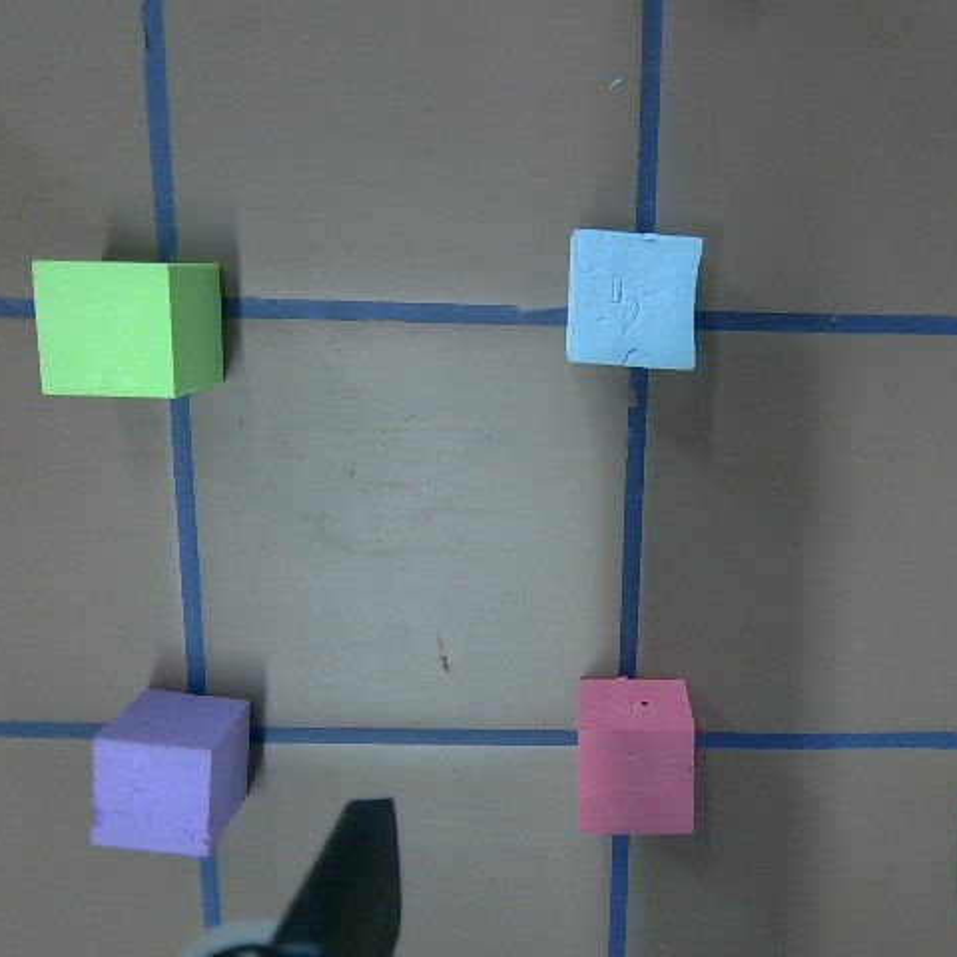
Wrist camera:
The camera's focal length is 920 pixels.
Tell me how far into the scene the top blue block sits, measured from the camera. I need it in centimeters. Tell me briefly.

The z-distance from the camera to the top blue block is 41.8 centimetres.

Across, is the top blue block bigger than 13 centimetres?

no

How much jaw opening does the purple cube at (168, 758) require? I need it in centimeters. Tell me briefly.

Width-wise, the purple cube at (168, 758) comes in at 7.9 centimetres.

What's the distance between the top blue block at (633, 280) and the purple cube at (168, 758)? I need it in centimeters. Tell me briefly.

Straight-line distance, the top blue block at (633, 280) to the purple cube at (168, 758): 32.7 centimetres.

